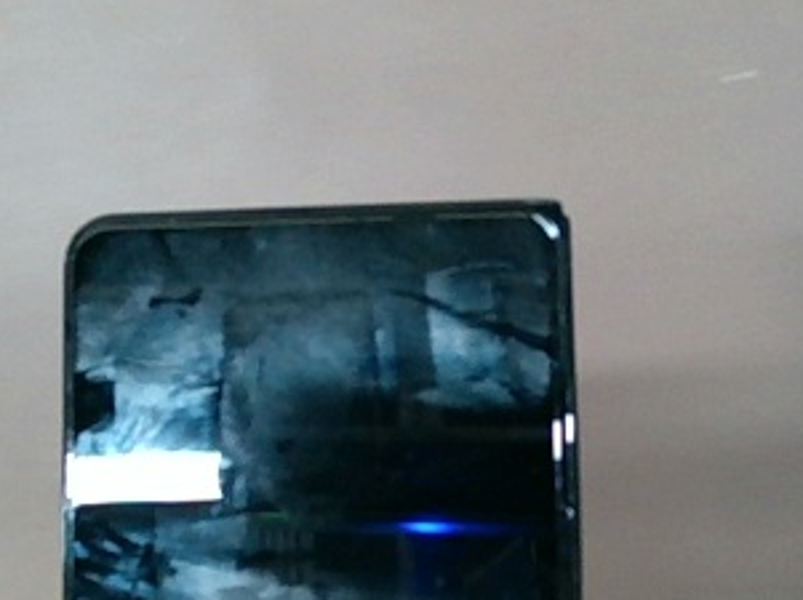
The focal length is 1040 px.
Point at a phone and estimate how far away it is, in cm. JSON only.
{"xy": [321, 462], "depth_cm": 14.5}
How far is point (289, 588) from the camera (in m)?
0.144
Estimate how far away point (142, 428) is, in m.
0.148
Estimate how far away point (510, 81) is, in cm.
41.7
